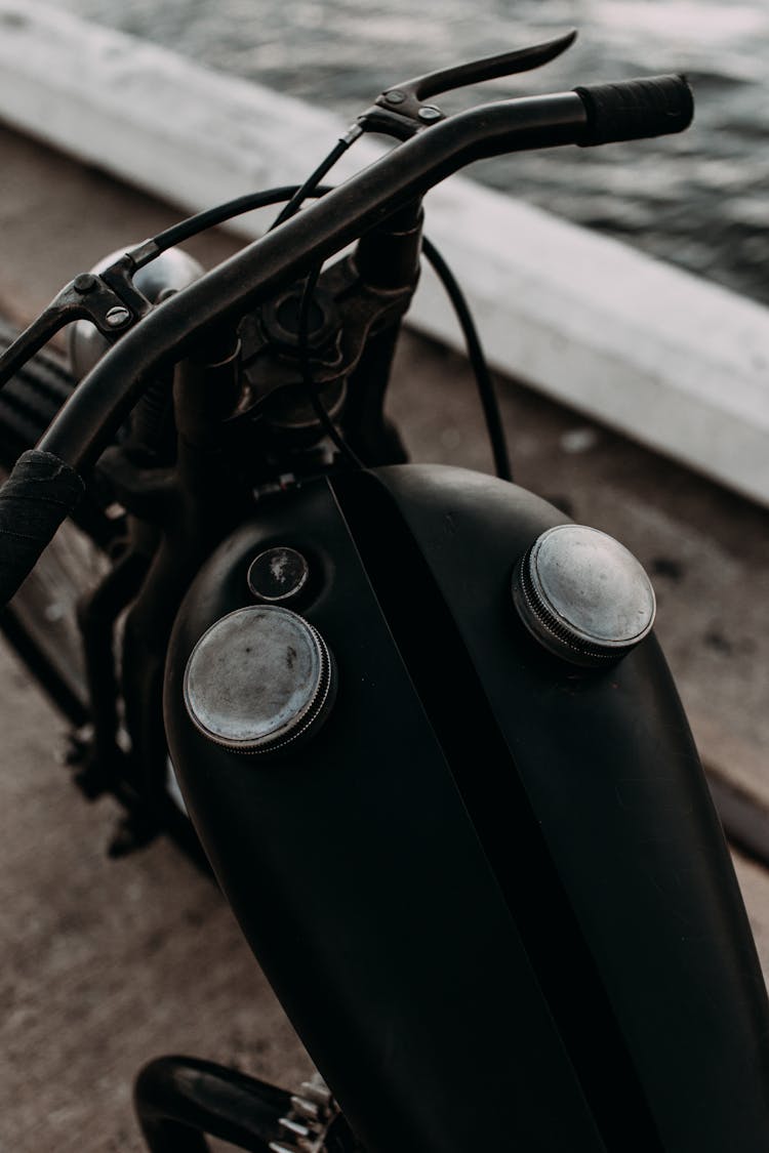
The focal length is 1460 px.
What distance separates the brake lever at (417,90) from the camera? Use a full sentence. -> Along the camera's viewing axis, the brake lever at (417,90) is 103 centimetres out.
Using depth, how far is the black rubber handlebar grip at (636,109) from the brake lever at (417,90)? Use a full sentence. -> Going straight from the black rubber handlebar grip at (636,109) to the brake lever at (417,90) covers 15 centimetres.
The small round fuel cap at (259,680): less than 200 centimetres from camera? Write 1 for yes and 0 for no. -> 1
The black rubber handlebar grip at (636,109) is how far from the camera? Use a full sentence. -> From where the picture was taken, the black rubber handlebar grip at (636,109) is about 99 centimetres away.
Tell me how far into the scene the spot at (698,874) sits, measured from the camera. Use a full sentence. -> From the viewpoint of this photo, the spot at (698,874) is 90 centimetres away.
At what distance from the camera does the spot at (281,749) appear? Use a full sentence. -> Relative to the camera, the spot at (281,749) sits at a depth of 88 centimetres.
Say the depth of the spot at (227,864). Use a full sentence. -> The z-distance from the camera to the spot at (227,864) is 91 centimetres.
